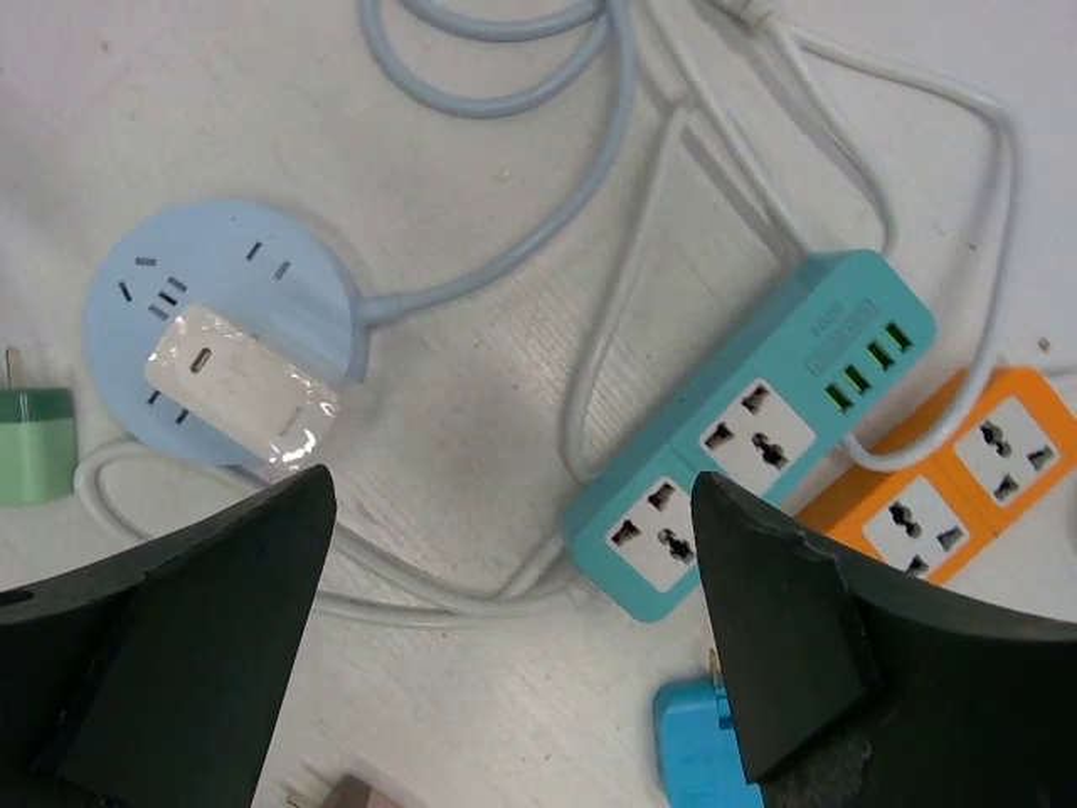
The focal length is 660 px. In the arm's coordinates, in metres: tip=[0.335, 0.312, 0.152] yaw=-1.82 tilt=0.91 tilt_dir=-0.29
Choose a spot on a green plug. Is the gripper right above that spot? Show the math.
Green plug: pixel (39, 450)
Going straight down, the gripper lands at: (506, 458)
Error right in the picture ~ -0.179 m
Error up in the picture ~ 0.002 m
Picture right, in the arm's axes = (cos(yaw), sin(yaw)) = (cos(-1.82), sin(-1.82)) = (-0.247, -0.969)
Picture up, in the arm's axes = (-sin(yaw), cos(yaw)) = (0.969, -0.247)
Move = error right * picture right + error up * picture up = -0.179 * (-0.247, -0.969) + 0.002 * (0.969, -0.247) = (0.046, 0.173) m
Target = tip + move = (0.335, 0.312) + (0.046, 0.173) = (0.381, 0.485) m
Distance to move = sqrt(0.046**2 + 0.173**2) = 0.179 m
Lined up (within 0.02 m)? 0.179 >= 0.02, so no
